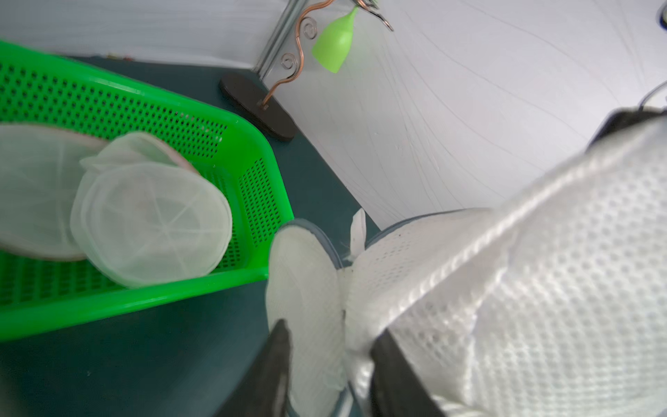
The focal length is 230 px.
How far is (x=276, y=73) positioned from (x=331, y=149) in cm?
27.7

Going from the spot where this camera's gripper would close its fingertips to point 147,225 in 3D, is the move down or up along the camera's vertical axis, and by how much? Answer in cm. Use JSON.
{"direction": "up", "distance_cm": 2.3}

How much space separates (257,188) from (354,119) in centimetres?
40.4

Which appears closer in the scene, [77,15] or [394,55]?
[77,15]

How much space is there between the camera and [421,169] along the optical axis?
66.0 centimetres

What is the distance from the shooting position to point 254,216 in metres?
0.399

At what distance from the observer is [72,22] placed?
355mm

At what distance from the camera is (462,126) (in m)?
0.588

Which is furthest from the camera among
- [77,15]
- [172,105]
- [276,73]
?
[276,73]

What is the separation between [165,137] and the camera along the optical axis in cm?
35.1

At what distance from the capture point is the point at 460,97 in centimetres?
57.2

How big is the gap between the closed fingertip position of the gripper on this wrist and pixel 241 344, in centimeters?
28.8

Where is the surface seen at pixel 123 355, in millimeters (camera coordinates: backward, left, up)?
(-242, 213, -150)

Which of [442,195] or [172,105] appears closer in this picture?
[172,105]

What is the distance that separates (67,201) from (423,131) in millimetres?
680

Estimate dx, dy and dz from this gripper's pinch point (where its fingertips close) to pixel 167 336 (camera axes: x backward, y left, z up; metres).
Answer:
(-0.177, 0.189, -0.097)

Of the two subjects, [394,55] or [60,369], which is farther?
[394,55]

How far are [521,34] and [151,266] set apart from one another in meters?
0.764

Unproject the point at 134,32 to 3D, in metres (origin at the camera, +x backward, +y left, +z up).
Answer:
(-0.425, 0.355, 0.288)

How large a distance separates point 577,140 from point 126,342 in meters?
0.844

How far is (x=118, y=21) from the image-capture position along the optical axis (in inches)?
15.52

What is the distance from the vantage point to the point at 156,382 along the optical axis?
24.9cm

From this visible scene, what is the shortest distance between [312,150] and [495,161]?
482mm

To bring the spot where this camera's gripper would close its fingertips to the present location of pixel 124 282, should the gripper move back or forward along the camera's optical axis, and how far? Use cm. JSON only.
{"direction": "forward", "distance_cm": 14.3}

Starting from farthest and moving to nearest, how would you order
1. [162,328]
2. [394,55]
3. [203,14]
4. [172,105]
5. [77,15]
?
[394,55]
[203,14]
[77,15]
[172,105]
[162,328]

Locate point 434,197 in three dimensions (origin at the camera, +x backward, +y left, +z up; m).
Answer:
(-0.668, -0.300, 0.012)

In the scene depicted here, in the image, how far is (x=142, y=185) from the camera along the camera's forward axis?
29.2 cm
